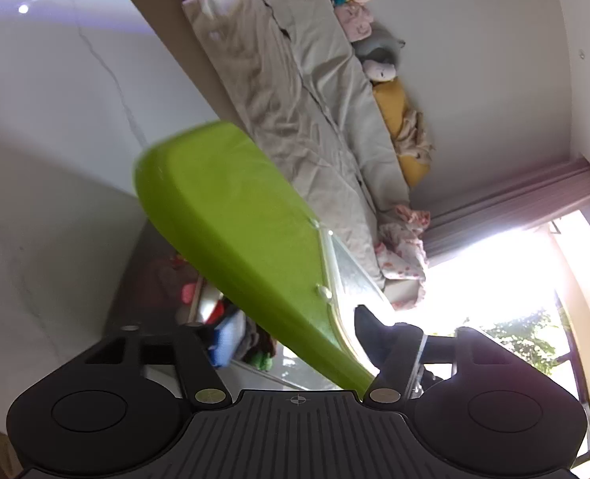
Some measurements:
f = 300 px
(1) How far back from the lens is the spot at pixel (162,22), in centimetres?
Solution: about 64.5 cm
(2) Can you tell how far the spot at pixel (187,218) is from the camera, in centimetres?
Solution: about 11.7 cm
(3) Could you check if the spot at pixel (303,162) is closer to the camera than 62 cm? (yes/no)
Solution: no
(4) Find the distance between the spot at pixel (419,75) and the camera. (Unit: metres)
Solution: about 1.461 m
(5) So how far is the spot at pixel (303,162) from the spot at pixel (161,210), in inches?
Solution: about 37.8 in
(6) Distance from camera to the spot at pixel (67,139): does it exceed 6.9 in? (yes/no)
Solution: yes
